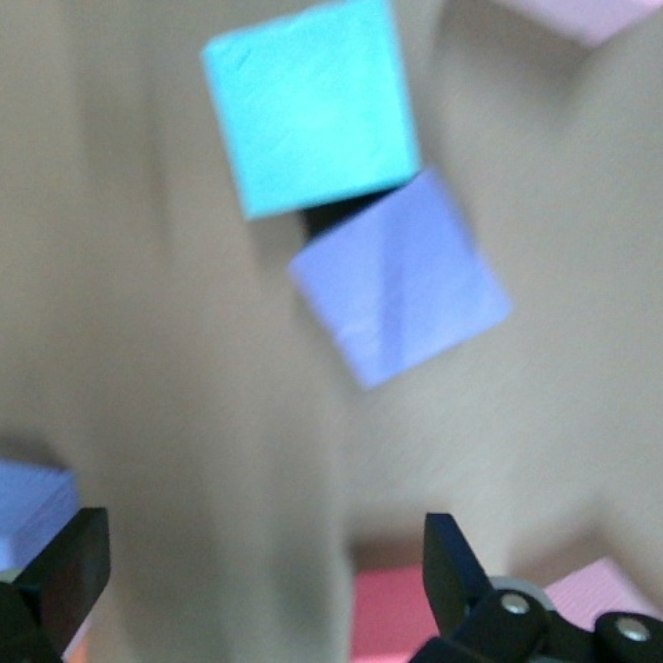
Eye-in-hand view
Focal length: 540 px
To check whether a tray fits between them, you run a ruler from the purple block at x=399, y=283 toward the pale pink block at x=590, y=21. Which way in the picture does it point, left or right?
right
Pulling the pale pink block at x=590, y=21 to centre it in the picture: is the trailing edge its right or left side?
right
